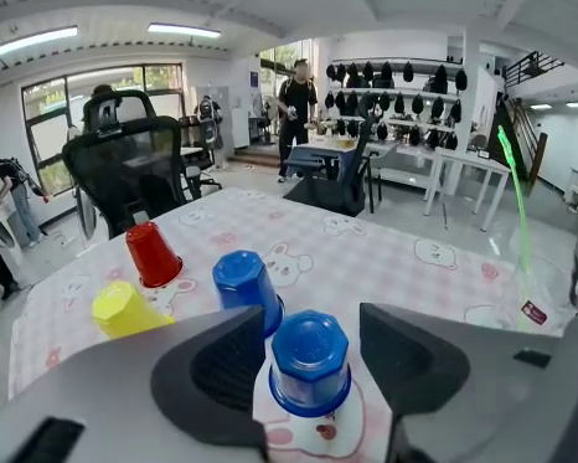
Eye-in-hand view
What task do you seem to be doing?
Picking up or stacking cups
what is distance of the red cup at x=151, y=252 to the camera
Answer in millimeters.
237 millimeters
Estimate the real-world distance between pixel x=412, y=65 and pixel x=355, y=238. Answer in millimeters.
2923 millimeters
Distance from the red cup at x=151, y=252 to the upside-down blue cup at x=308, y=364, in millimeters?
251 millimeters
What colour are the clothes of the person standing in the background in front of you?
Black
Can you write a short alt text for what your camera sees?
A gripper reaches toward upside-down plastic cups on a table covered with a bunny-patterned cloth in a large workshop-like room.
